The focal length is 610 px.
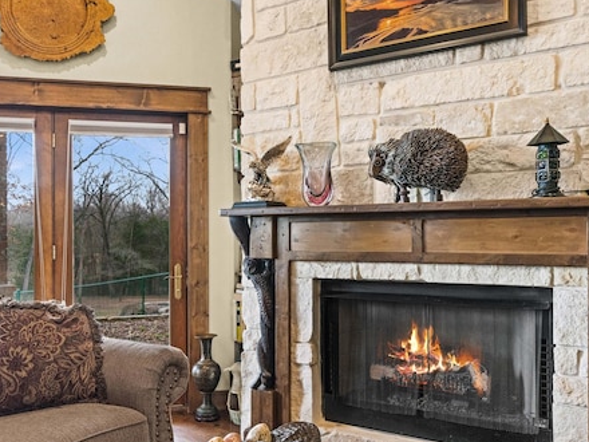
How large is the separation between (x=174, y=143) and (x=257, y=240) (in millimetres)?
1567

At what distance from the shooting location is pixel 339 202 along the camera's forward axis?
302 cm

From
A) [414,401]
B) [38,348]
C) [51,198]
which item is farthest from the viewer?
[51,198]

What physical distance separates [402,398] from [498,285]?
27.9 inches

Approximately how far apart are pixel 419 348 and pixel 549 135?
1.07 m

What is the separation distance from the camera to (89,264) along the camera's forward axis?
4.05 m

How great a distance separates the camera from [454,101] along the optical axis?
2.75m

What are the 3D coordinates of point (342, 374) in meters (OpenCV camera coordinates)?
(0.23, 0.74, 2.95)

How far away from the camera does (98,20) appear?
3928mm

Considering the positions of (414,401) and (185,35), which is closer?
(414,401)

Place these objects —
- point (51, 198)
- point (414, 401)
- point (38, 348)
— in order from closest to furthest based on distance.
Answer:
point (38, 348) < point (414, 401) < point (51, 198)

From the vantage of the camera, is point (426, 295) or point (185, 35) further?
point (185, 35)

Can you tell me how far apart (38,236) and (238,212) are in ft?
5.73

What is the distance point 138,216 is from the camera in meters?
4.17

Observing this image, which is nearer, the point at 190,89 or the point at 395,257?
the point at 395,257

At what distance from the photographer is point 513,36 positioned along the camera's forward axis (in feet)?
8.55

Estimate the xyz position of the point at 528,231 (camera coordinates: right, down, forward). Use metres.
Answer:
(0.88, 0.04, 2.35)

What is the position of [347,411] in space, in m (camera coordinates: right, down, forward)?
(0.25, 0.92, 2.91)

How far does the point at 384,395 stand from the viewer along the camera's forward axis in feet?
9.37

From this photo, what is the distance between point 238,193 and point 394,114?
5.43ft

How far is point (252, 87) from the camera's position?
327 centimetres

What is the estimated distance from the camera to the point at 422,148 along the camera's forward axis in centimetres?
254

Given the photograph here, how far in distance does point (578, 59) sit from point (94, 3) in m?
2.93
